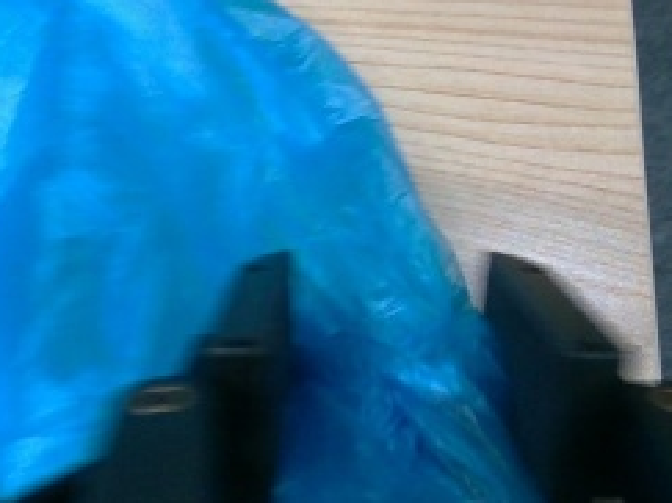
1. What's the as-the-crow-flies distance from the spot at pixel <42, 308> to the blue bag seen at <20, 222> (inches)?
~0.8 inches
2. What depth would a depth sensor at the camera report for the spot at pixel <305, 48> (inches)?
Around 4.9 inches.
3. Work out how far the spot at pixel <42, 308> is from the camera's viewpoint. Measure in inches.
3.9 inches from the camera.
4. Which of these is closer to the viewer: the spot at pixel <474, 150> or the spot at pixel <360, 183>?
Looks like the spot at pixel <360, 183>.
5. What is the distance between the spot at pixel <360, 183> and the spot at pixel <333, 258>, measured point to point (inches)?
Best guess: 0.6 inches.
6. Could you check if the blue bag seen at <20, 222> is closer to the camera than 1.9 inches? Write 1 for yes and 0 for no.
0
